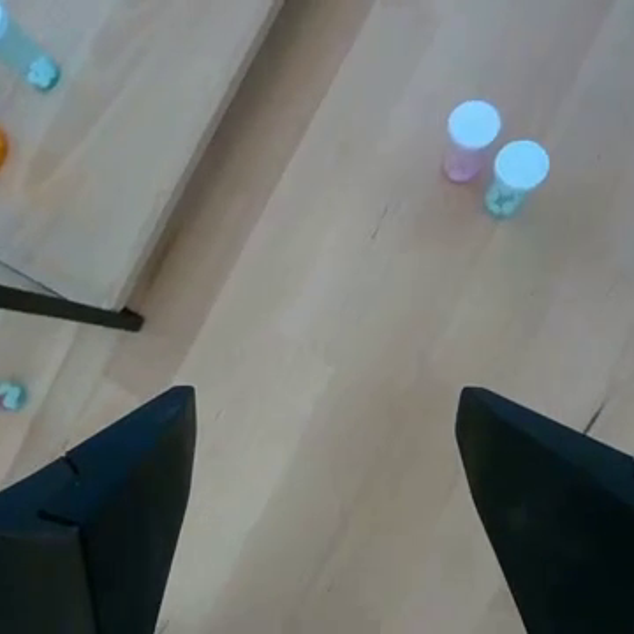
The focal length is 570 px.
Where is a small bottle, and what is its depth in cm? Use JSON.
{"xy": [523, 159], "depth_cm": 29.5}
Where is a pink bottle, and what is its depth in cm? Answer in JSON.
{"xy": [472, 120], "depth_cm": 30.1}
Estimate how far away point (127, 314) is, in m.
0.376
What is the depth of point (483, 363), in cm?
34.5
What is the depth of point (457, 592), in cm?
33.3
